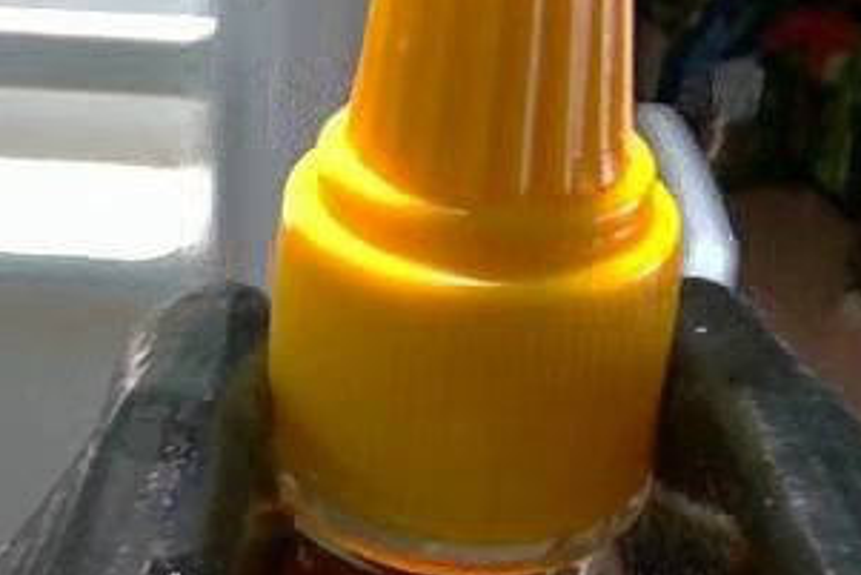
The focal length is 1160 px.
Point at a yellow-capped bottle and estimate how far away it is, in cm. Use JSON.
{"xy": [481, 230], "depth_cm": 7.0}
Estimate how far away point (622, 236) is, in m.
0.072
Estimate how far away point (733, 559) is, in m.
0.070
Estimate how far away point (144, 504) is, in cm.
6.5
